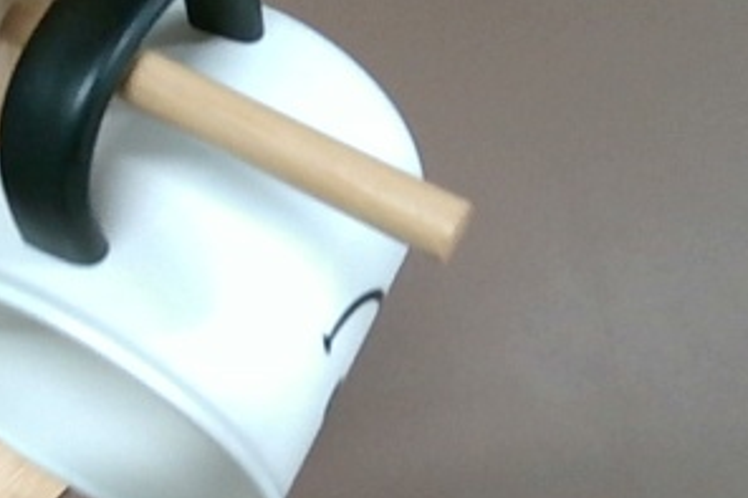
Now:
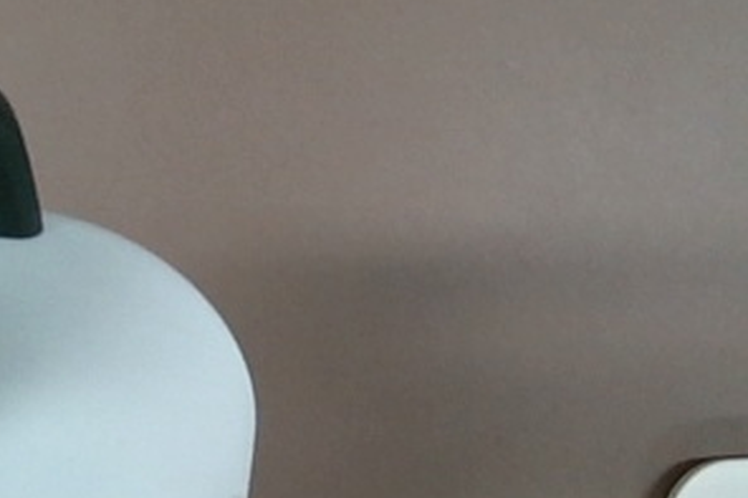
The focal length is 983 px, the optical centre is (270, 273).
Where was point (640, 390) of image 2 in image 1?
out of view
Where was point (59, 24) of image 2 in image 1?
[516, 194]
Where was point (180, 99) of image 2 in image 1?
[620, 248]
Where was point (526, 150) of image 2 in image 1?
out of view
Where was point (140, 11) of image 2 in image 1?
[576, 177]
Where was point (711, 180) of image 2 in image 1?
out of view
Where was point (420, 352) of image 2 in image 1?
out of view
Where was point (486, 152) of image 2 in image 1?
out of view
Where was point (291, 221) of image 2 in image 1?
[725, 344]
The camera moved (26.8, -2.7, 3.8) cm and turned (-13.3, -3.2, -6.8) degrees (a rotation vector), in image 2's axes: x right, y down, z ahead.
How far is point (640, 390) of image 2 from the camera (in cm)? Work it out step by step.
In image 1: out of view, so can't triangulate
Estimated depth ≈ 51.4 cm
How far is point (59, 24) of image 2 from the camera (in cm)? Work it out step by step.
In image 1: (516, 194)
Lens distortion: small
Corrected for the turn = (516, 194) rotated by (13.3, 3.2, 6.8) degrees = (610, -11)
Shift in x = 610 − 59 = 551 px
Pixels from centre = 610 − 270 = 340 px
Depth = (focal length × move right − pixels from centre × move ahead) / shift = (983 × 26.8 − 340 × 3.8) / 551 = (26344.4 − 1292) / 551 = 25052.4 / 551 = 45.5 cm
